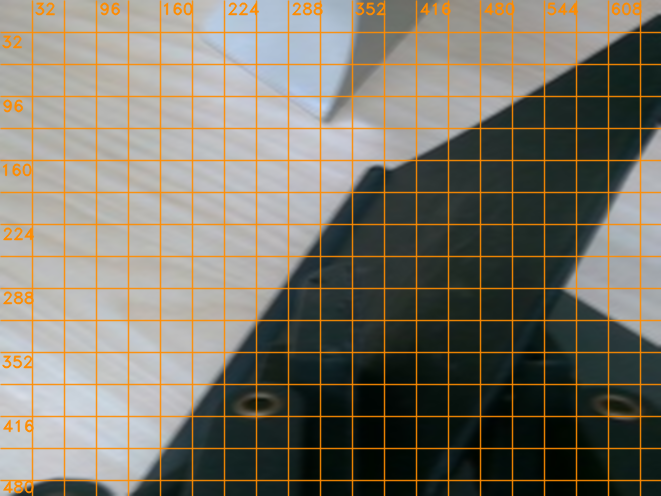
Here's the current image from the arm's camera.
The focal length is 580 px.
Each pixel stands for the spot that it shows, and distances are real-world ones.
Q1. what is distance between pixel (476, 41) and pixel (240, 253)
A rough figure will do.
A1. Approx. 0.14 m.

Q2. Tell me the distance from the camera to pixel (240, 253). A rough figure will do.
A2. Approx. 0.25 m.

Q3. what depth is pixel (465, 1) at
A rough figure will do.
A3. Approx. 0.27 m.

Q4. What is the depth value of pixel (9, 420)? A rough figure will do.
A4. Approx. 0.24 m.

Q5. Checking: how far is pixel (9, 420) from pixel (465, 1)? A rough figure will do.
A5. Approx. 0.27 m.

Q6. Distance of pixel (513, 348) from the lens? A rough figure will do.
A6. Approx. 0.07 m.

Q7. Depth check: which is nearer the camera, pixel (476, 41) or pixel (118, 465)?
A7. Pixel (118, 465).

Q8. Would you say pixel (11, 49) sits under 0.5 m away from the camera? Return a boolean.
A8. True

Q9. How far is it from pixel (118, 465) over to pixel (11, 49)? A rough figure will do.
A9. Approx. 0.21 m.

